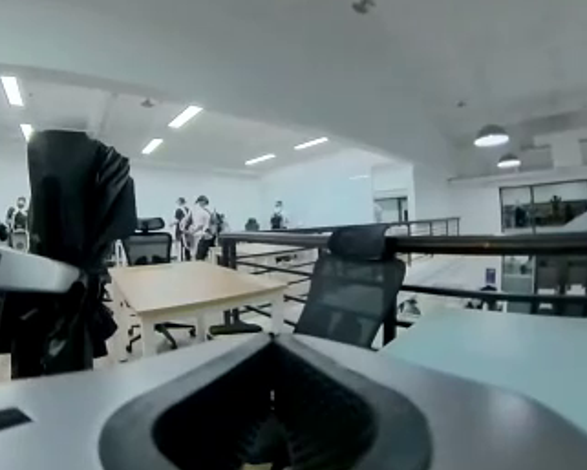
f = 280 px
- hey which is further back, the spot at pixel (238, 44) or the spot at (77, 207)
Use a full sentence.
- In this photo, of the spot at pixel (238, 44) and the spot at (77, 207), the more distant one is the spot at pixel (238, 44).
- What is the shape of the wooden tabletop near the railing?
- The wooden tabletop is rectangular.
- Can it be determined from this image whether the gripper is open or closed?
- No, the gripper's state cannot be clearly determined from this image.
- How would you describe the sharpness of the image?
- Somewhat soft and blurry.
